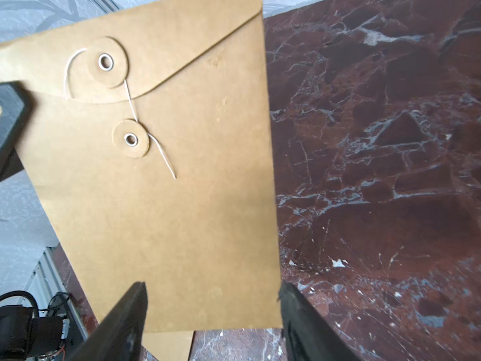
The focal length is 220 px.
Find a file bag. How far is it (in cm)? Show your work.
Position in the image: (162, 189)
Endpoints: (111, 13), (195, 330)
Span in the image = √((195 − 111)² + (330 − 13)²) = 328 px
Physical span ≈ 22.6 cm
Distance = focal length × physical span ÷ span in the image = 220 × 22.6 ÷ 328 = 15.2 cm
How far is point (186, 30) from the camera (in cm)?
11.1
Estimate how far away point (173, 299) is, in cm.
18.5
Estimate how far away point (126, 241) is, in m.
0.170
